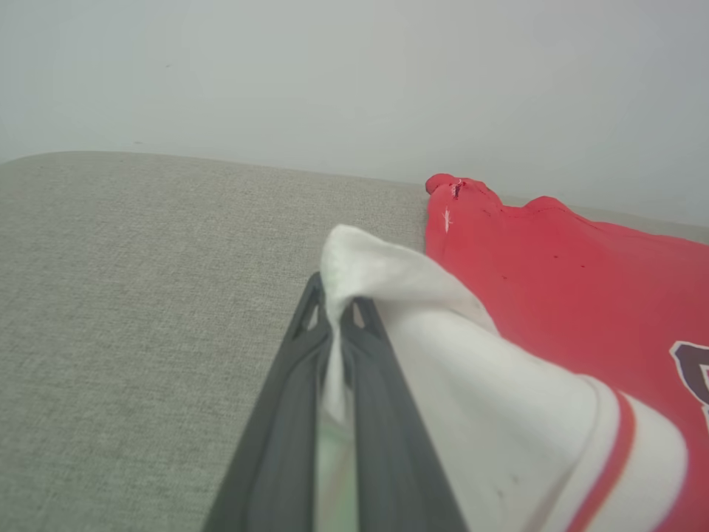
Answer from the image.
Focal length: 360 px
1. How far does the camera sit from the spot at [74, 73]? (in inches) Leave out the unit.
18.2
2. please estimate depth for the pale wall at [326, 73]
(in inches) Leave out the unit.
17.9
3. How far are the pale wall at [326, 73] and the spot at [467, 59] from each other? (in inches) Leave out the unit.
7.0
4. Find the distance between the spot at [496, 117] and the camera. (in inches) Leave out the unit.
18.9
